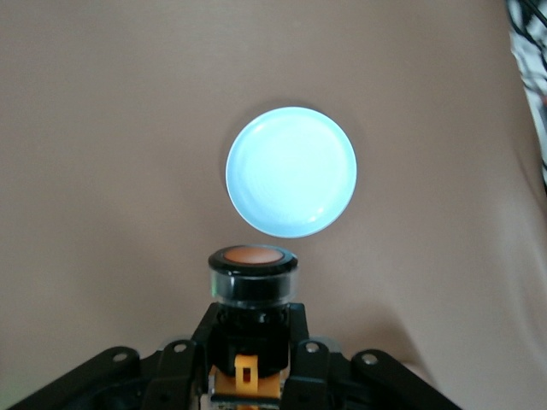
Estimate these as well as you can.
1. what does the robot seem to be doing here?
holding something near a plate
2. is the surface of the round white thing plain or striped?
plain
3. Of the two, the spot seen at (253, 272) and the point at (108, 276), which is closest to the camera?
I'd say the spot seen at (253, 272).
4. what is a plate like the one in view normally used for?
it's normally used for serving or holding food.
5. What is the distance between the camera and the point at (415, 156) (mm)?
The camera is 499 mm from the point at (415, 156).
